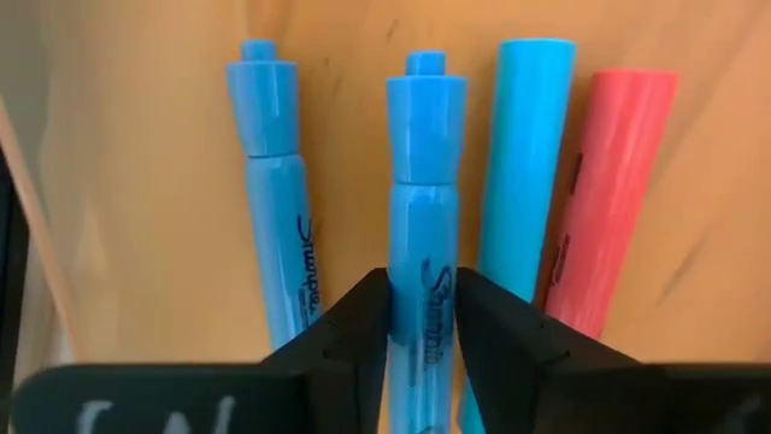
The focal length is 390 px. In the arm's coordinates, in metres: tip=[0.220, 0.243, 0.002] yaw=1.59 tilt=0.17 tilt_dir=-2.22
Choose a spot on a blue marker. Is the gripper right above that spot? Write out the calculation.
Blue marker: at (424, 145)
Going straight down, the gripper lands at: (424, 288)
Error right in the picture ≈ 0.000 m
Error up in the picture ≈ 0.040 m
Picture right, in the arm's axes = (cos(yaw), sin(yaw)) = (cos(1.59), sin(1.59)) = (-0.019, 1.000)
Picture up, in the arm's axes = (-sin(yaw), cos(yaw)) = (-1.000, -0.019)
Move = error right × picture right + error up × picture up = 0.000 × (-0.019, 1.000) + 0.040 × (-1.000, -0.019) = (-0.040, -0.001) m
Target = tip + move = (0.220, 0.243) + (-0.040, -0.001) = (0.180, 0.242) m
Distance to move = √((-0.040)² + (-0.001)²) = 0.040 m
Lined up (within 0.02 m)? 0.040 ≥ 0.02, so no
